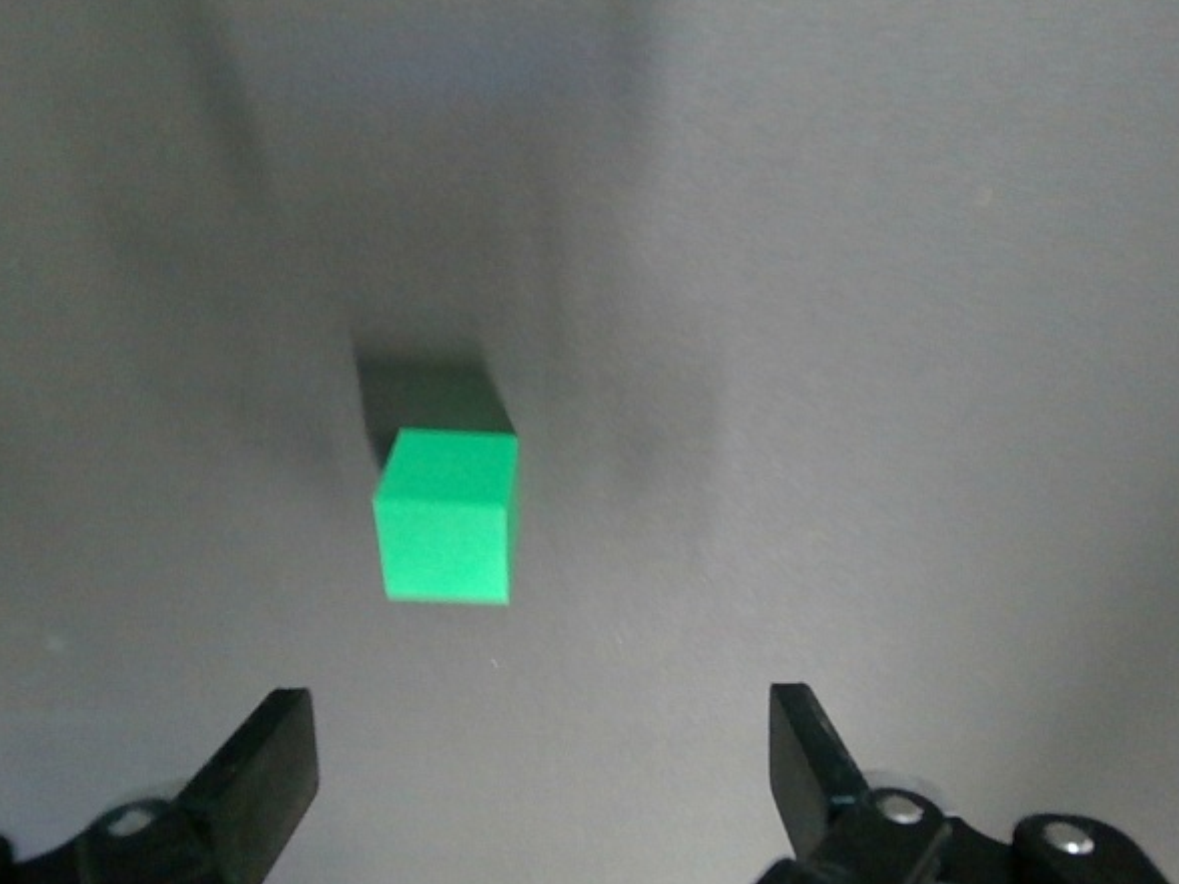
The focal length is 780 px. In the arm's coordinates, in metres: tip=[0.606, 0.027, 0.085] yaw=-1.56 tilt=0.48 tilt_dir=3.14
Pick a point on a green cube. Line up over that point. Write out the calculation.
Green cube: at (448, 514)
Where the gripper would land: (559, 493)
Error right in the image ~ -0.026 m
Error up in the image ~ 0.018 m, ignoring height (the point only appears below the landing spot because of the viewpoint)
Image right, in the arm's axes = (cos(yaw), sin(yaw)) = (cos(-1.56), sin(-1.56)) = (0.011, -1.000)
Image up, in the arm's axes = (-sin(yaw), cos(yaw)) = (1.000, 0.011)
Move = error right * image right + error up * image up = -0.026 * (0.011, -1.000) + 0.018 * (1.000, 0.011) = (0.018, 0.026) m
New position = tip + move = (0.606, 0.027) + (0.018, 0.026) = (0.624, 0.053) m
Distance to move = sqrt(0.018**2 + 0.026**2) = 0.032 m
Lined up to begin with (within 0.02 m)? 0.032 >= 0.02, so no
